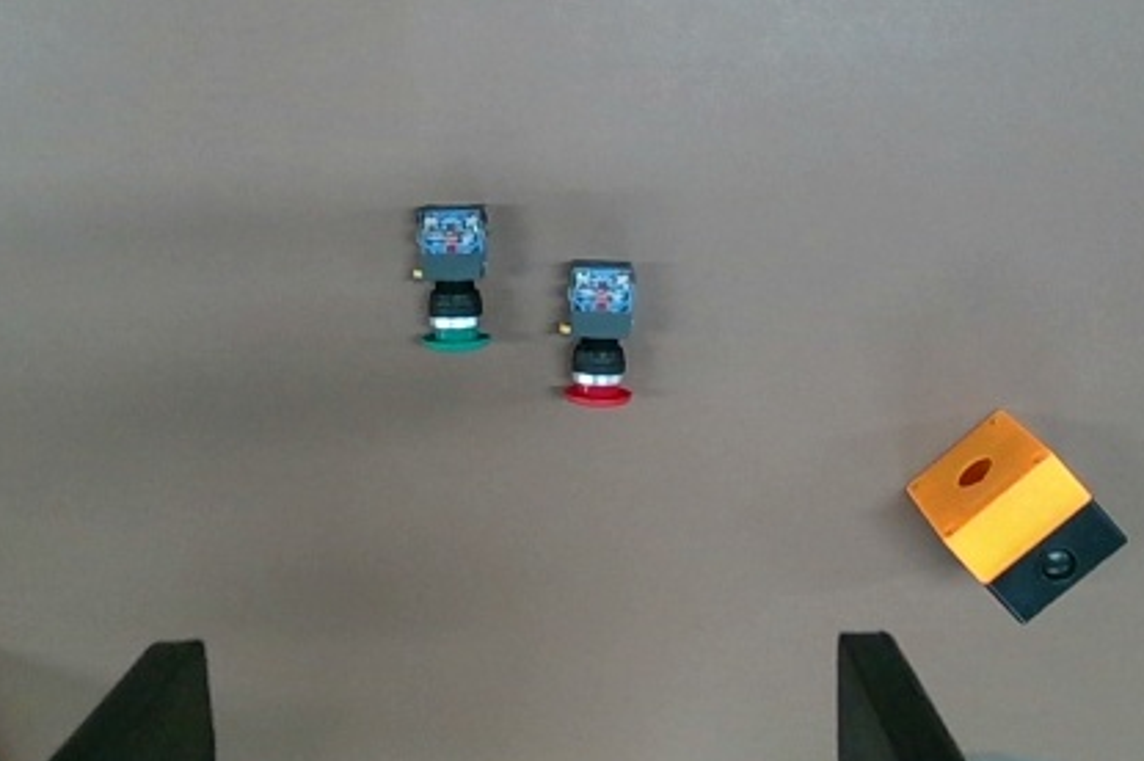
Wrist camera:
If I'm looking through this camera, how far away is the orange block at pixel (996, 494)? It's 54.7cm away.
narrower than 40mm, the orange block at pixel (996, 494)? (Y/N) N.
